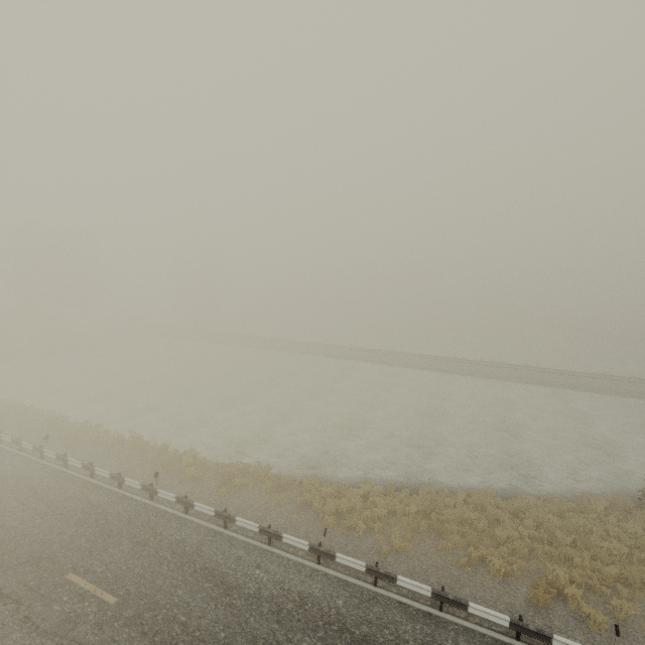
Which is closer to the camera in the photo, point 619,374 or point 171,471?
point 171,471

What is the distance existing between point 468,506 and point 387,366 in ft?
80.8

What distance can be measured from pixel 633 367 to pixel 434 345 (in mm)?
24635

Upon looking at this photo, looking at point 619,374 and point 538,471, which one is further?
point 619,374

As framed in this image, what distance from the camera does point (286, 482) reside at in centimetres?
1538

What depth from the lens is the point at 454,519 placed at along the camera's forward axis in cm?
1345

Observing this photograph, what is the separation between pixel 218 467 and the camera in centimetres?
1730

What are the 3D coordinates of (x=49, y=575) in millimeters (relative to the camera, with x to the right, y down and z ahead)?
(-8803, 8185, 10414)

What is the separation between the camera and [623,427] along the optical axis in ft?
78.2

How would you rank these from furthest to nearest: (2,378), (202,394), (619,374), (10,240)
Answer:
(10,240)
(619,374)
(2,378)
(202,394)

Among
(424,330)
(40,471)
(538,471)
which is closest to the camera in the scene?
(40,471)

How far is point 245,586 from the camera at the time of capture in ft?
33.7

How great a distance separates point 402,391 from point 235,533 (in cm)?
2182

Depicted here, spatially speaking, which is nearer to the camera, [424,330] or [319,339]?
[319,339]

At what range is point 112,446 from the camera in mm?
18859

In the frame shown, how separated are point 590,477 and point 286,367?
2902 cm

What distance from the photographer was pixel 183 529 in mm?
12555

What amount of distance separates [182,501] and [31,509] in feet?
20.8
